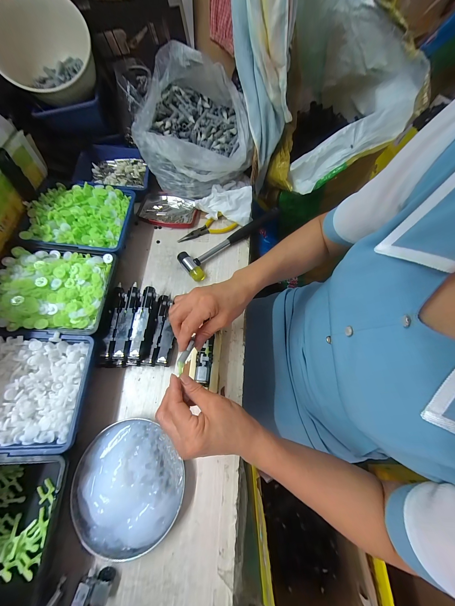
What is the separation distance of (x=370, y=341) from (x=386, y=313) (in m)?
0.033

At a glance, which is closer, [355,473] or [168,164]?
[355,473]

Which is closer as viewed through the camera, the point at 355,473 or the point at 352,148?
the point at 355,473

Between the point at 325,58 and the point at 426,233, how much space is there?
655 mm

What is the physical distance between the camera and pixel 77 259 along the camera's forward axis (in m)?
0.344

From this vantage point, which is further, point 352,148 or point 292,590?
point 292,590

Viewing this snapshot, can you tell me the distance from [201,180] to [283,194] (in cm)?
20.4

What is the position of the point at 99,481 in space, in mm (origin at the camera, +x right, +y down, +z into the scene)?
(-160, 225, 262)

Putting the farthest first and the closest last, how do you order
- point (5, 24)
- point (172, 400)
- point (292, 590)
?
1. point (292, 590)
2. point (5, 24)
3. point (172, 400)

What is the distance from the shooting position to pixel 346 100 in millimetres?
570

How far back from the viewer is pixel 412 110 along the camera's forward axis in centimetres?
33.3

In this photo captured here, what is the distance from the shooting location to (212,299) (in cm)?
24.7

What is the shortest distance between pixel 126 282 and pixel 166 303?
0.354 ft

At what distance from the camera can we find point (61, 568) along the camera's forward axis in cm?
25.1

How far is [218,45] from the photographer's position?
407 mm

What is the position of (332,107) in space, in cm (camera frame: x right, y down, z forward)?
(29.0, -54.1, 57.8)

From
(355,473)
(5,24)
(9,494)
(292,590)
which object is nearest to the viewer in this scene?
(355,473)

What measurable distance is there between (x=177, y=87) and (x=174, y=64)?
54mm

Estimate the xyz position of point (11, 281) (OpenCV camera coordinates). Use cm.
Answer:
(-32.3, -3.2, 31.3)

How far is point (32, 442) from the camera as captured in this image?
0.258 meters

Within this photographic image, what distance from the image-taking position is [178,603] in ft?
0.806

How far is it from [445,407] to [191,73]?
609 mm

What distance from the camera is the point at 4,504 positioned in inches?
10.87
